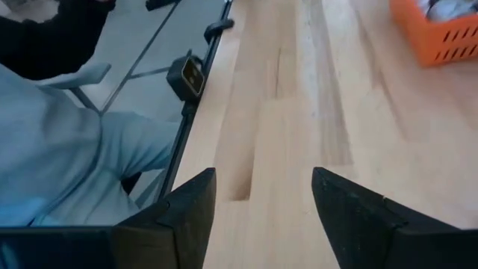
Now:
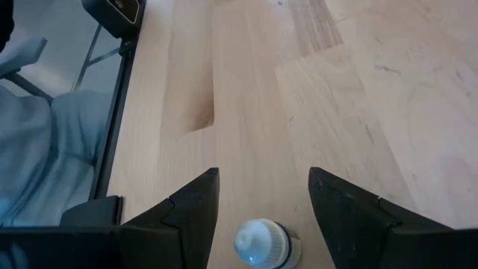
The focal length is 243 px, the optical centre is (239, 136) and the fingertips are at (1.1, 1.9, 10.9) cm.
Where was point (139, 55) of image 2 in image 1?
[197, 120]
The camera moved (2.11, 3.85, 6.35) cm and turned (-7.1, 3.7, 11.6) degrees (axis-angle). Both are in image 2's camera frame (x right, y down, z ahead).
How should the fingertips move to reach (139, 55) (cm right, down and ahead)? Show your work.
Match in image 1: (197, 120)
Lens distortion: small
Corrected for the turn = (197, 120) rotated by (7.1, -3.7, -11.6) degrees = (174, 100)
Disparity in y = 100 - 55 = 45 px
Pixels from centre = 100 - 136 = -36 px
Depth = (focal length * move down - pixels from centre * move ahead) / disparity = (243 * 3.85 - (-36) * 6.35) / 45 = (935.55 - (-228.6)) / 45 = 1164.15 / 45 = 25.9 cm
Right of the camera ≈ -10.8 cm
Down from the camera ≈ -8.7 cm
From the fingertips = (right, down, depth) - fingertips = (-10.8, -8.7, 25.9) - (1.1, 1.9, 10.9) = (-11.9, -10.6, 15.0) cm
Would closing now pinch that exact spot? no
